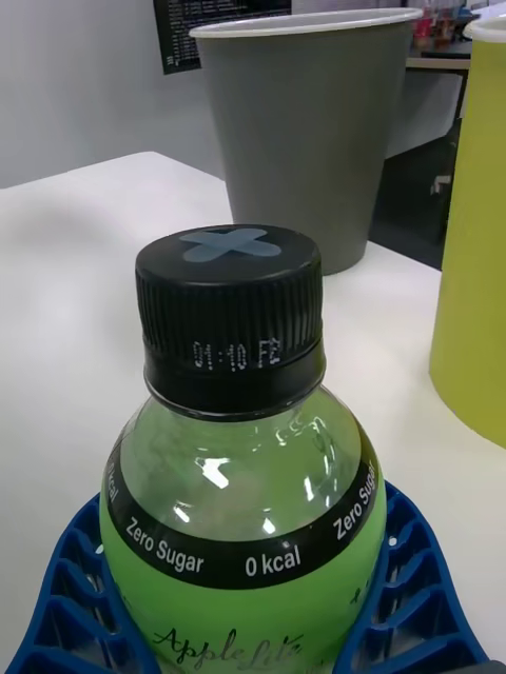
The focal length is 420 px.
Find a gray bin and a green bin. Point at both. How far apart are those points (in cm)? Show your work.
Gray bin: at (307, 137), depth ≈ 35.4 cm
Green bin: at (479, 264), depth ≈ 23.3 cm
Offset across the image ≈ 15.4 cm
Depth offset = 35.4 - 23.3 = 12.1 cm
Total distance = √(offset across the image² + depth offset²) = √(15.4² + 12.1²) = 19.6 cm
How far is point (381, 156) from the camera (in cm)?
40.3
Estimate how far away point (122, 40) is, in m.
1.511
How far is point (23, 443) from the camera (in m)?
0.311
